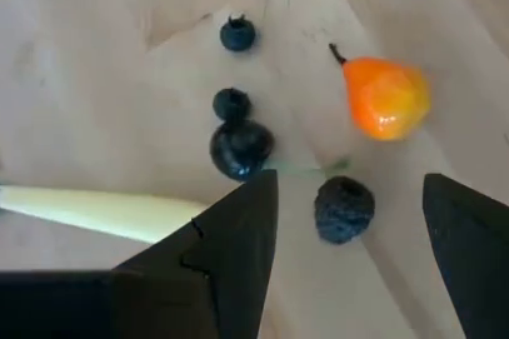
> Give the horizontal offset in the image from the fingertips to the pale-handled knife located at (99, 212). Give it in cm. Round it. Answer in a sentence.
Taken left-right from the claw, the pale-handled knife located at (99, 212) is located 10 cm to the left.
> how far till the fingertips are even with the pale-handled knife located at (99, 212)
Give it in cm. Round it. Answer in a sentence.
For the fingertips to be even with the pale-handled knife located at (99, 212), the arm must advance 5 cm.
